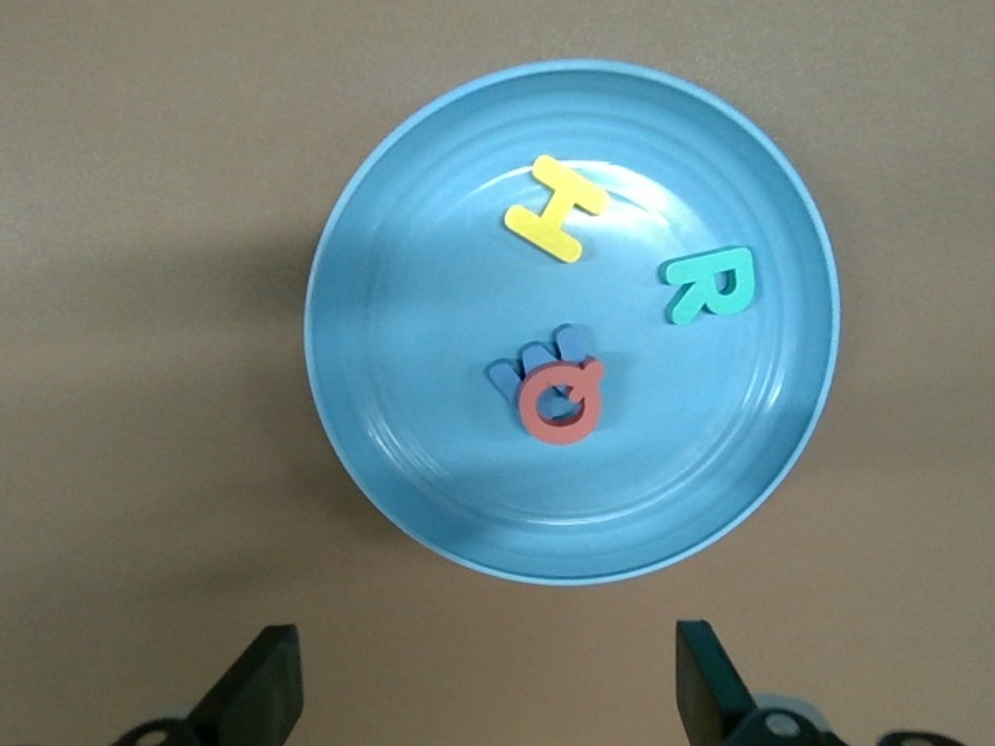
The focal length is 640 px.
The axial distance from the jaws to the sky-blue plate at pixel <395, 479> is 0.10 metres.
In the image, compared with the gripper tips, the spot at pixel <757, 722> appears lower.
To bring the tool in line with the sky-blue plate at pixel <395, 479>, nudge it left.
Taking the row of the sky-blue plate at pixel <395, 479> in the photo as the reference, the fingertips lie below it.
